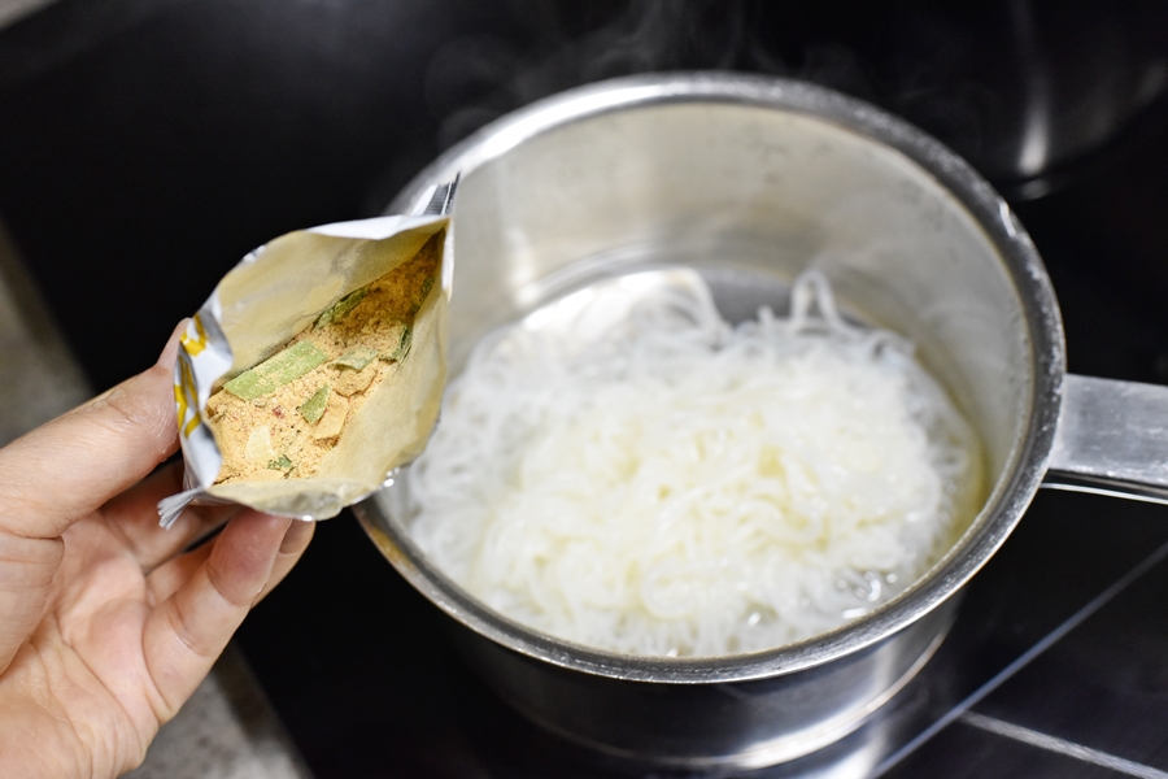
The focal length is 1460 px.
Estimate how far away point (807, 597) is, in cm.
36.0
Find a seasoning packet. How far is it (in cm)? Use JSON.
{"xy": [317, 365], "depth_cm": 29.0}
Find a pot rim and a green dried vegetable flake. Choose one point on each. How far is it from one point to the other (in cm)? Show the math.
Pot rim: pixel (998, 497), depth ≈ 31.2 cm
Green dried vegetable flake: pixel (277, 370), depth ≈ 28.7 cm
Gap in the image plane ≈ 15.2 cm
Depth gap = 31.2 - 28.7 = 2.5 cm
Total distance = sqrt(gap in the image plane^2 + depth gap^2) = sqrt(15.2^2 + 2.5^2) = 15.4 cm
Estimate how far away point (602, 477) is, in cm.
38.0
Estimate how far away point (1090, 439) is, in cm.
31.4
